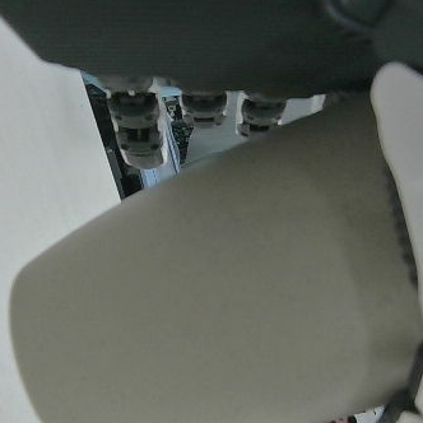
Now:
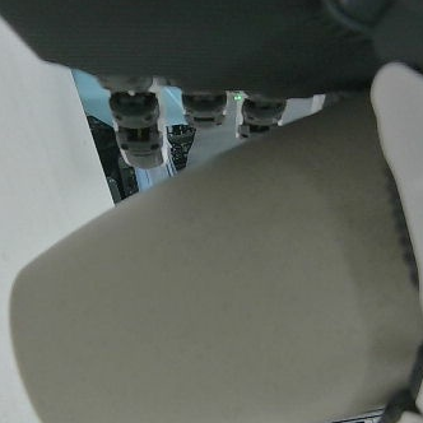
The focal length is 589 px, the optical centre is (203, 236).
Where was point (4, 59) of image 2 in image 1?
out of view
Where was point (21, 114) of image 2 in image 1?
[12, 71]
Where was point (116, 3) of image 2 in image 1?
on the gripper
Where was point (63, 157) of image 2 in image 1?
[57, 120]
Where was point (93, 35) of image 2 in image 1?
on the gripper
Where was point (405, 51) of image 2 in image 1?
on the gripper
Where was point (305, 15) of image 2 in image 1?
on the gripper
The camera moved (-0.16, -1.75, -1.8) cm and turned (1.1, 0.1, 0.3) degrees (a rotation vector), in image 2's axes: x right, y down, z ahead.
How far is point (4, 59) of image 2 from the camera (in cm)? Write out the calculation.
In image 1: out of view, so can't triangulate
Depth ≈ 42.4 cm
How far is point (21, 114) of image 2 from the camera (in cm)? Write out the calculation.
In image 1: (12, 71)
Lens distortion: small
Without the rotation = (12, 71) rotated by (-1.1, -0.1, -0.3) degrees = (11, 84)
Parallax in y = 84 − 114 = -30 px
Pixels from centre = 84 − 236 = -152 px
Depth = (focal length × move down − pixels from centre × move ahead) ÷ parallax = (589 × (-1.75) − (-152) × (-1.8)) ÷ (-30) = (-1030.75 − 273.6) ÷ (-30) = -1304.35 ÷ (-30) = 43.5 cm
